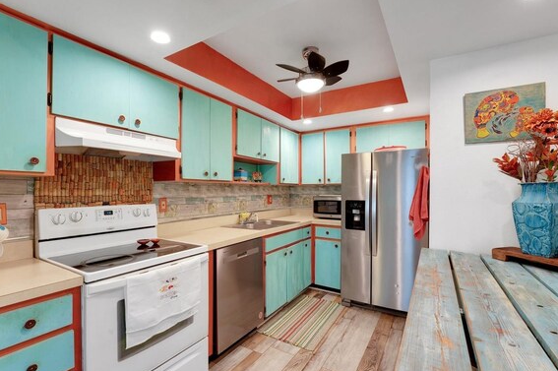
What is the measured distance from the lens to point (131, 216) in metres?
2.01

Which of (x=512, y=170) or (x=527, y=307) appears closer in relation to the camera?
(x=527, y=307)

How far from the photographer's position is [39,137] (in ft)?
4.71

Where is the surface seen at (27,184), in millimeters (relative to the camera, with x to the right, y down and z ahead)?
(-1534, -5, 1576)

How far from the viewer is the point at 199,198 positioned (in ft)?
9.10

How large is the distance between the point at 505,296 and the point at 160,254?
5.79 ft

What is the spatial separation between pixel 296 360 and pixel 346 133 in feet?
9.15

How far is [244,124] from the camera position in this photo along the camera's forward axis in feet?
9.67

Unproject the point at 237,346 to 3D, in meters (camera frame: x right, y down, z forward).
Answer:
(-0.36, 1.37, 2.25)

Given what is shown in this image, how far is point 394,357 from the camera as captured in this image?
214 cm

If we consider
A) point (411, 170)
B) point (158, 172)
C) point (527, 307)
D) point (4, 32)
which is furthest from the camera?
point (411, 170)

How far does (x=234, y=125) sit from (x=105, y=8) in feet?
4.98

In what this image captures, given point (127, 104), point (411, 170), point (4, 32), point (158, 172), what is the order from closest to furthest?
point (4, 32) < point (127, 104) < point (158, 172) < point (411, 170)

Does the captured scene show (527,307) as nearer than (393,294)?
Yes

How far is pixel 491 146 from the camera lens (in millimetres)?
1799

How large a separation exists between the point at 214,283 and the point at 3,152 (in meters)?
1.46

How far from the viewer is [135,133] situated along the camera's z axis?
187 cm

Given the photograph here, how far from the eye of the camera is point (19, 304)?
107cm

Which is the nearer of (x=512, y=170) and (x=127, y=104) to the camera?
(x=512, y=170)

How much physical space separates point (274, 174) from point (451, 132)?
2.09 meters

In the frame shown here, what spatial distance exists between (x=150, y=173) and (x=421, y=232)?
257 centimetres

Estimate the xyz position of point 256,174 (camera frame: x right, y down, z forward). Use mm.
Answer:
(-307, -139, 3557)

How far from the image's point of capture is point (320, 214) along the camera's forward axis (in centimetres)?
371
